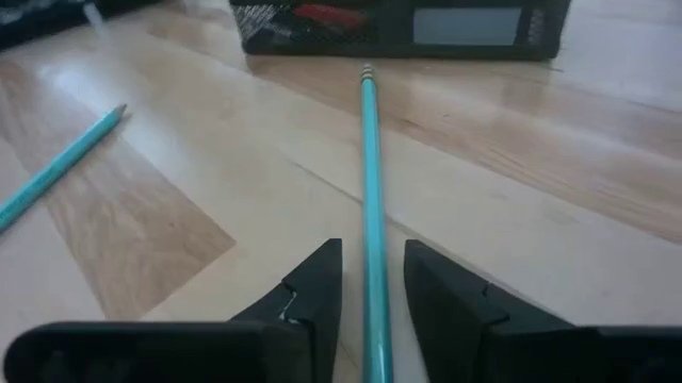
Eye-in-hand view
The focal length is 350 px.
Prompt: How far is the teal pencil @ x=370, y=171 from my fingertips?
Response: 28 millimetres

